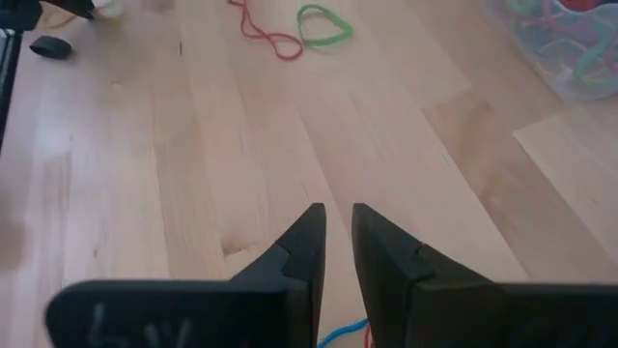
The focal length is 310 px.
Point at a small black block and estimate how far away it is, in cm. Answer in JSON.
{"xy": [50, 47], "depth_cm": 39.8}
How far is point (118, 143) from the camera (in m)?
0.314
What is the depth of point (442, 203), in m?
0.220
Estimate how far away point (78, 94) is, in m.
0.364
